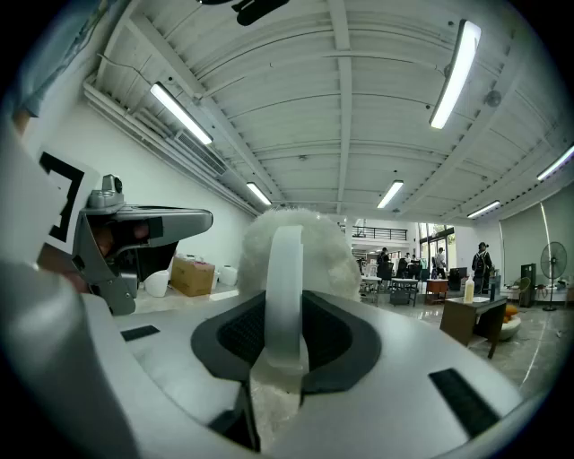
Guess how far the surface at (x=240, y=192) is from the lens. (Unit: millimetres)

4116 mm

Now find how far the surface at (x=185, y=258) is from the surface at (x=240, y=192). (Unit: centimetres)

251.5 cm

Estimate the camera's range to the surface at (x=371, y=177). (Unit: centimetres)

249.7 cm

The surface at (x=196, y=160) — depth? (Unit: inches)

93.3 in

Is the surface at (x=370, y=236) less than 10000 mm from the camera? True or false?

True

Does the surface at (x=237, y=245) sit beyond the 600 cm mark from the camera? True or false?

False

